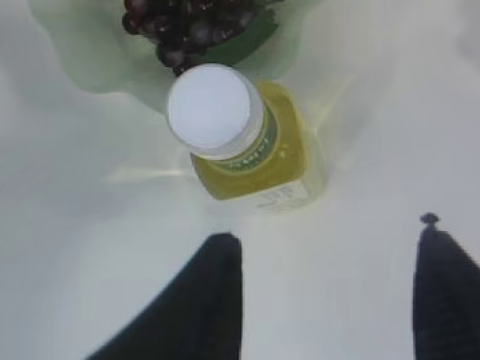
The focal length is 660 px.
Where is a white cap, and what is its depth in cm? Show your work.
Position in the image: (215, 108)
Edge pixels: (180, 76), (249, 146)
Span in the image = sqrt((249 - 180)**2 + (146 - 76)**2) = 98 px
Real span ~ 4.3 cm
Depth = focal length * real span / span in the image = 660 * 4.3 / 98 = 29.0 cm
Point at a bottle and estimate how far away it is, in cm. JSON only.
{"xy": [242, 133], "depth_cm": 28.4}
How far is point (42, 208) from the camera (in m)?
0.492
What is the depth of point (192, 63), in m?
0.470
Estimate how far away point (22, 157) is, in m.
0.503
